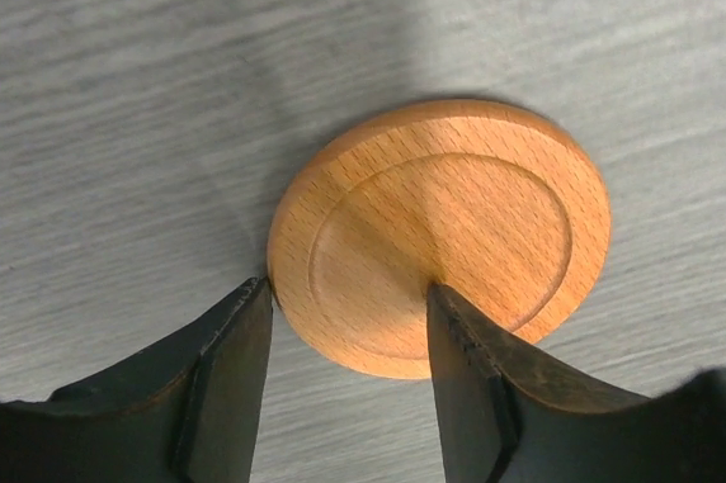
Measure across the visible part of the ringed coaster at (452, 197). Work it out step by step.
Real span ≈ 8.7 cm
Edge pixels: (274, 289), (601, 180)
Apparent span = √((601 − 274)² + (289 − 180)²) = 345 px
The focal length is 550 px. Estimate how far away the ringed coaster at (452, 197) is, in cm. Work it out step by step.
Distance from the camera = focal length × real span ÷ apparent span = 550 × 8.7 ÷ 345 = 13.9 cm
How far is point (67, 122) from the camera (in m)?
0.12
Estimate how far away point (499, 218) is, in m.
0.14
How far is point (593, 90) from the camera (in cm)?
12.7
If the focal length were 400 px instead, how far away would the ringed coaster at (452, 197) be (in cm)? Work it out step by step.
Distance from the camera = focal length × real span ÷ apparent span = 400 × 8.7 ÷ 345 = 10.1 cm
